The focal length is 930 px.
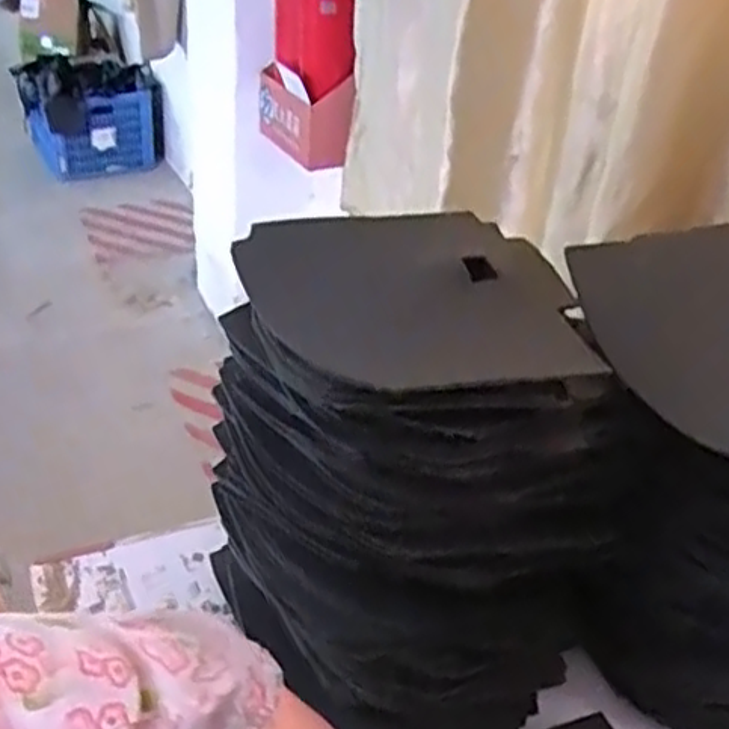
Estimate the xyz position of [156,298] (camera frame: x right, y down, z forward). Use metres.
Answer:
(-0.606, -0.192, 2.683)

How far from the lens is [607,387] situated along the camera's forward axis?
1.755 ft

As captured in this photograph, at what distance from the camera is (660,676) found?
24.95 inches

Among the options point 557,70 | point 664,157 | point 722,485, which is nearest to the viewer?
point 722,485

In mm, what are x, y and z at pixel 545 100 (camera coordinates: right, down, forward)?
(268, -393, 1452)

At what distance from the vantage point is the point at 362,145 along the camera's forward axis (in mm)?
1906

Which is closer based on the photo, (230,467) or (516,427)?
(516,427)

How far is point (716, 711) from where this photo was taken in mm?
642

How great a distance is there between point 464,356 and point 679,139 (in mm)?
619

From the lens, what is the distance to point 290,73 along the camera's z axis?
1983 mm

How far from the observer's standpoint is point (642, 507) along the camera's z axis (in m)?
0.58

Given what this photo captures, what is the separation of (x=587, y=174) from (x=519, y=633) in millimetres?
877

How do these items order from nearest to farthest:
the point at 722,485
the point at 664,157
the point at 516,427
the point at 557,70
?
the point at 516,427 → the point at 722,485 → the point at 664,157 → the point at 557,70

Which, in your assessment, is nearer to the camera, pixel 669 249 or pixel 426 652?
pixel 426 652

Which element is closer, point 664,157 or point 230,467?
point 230,467

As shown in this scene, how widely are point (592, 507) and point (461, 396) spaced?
0.12 m

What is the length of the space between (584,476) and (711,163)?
0.71 m

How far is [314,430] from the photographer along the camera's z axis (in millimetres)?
564

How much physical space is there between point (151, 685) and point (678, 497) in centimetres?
33.6

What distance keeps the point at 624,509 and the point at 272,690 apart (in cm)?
24.6

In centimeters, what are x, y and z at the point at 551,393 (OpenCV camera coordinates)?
(10.2, 1.7, 52.4)

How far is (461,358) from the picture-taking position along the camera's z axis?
63.9 cm

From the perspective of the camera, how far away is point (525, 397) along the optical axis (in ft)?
1.71
